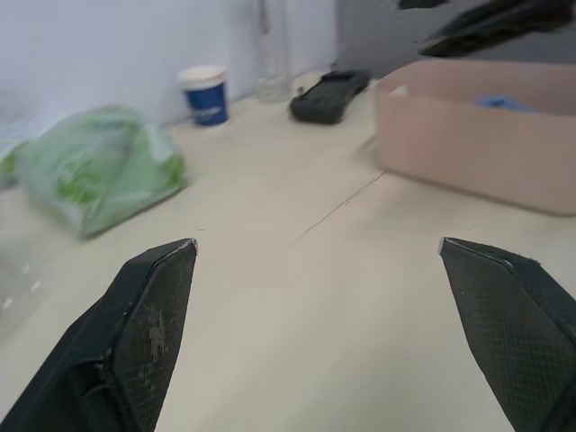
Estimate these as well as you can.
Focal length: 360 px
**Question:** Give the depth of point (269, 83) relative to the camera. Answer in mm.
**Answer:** 695mm

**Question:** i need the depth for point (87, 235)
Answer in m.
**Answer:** 0.387m

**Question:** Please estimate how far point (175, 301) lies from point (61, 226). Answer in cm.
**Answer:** 40.1cm

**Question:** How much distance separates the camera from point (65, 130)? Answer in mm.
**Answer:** 415mm

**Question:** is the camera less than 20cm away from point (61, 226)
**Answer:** no

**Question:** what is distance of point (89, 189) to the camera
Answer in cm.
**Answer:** 36.4cm

